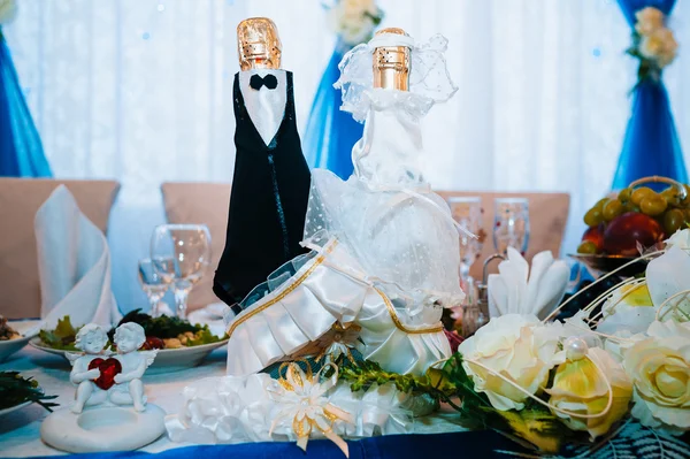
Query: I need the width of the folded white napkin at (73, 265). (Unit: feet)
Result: 0.4 feet.
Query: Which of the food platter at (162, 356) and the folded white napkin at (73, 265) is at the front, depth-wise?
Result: The food platter.
